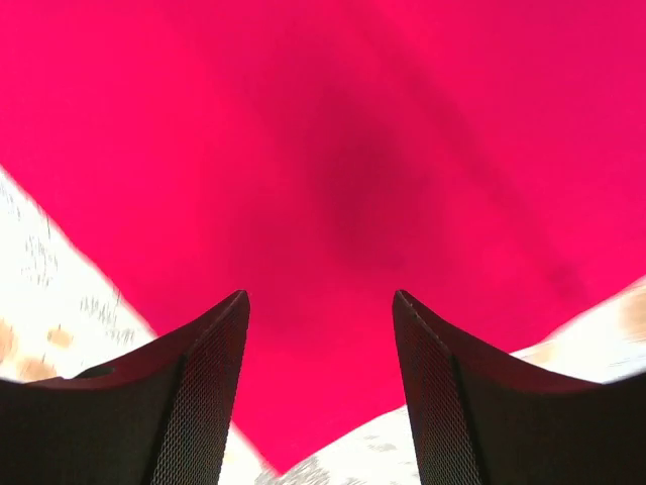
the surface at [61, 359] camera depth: 27.7 cm
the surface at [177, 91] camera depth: 21.9 cm
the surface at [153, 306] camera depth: 25.8 cm
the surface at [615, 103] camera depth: 20.5 cm
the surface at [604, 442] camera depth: 4.1 cm
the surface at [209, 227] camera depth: 24.0 cm
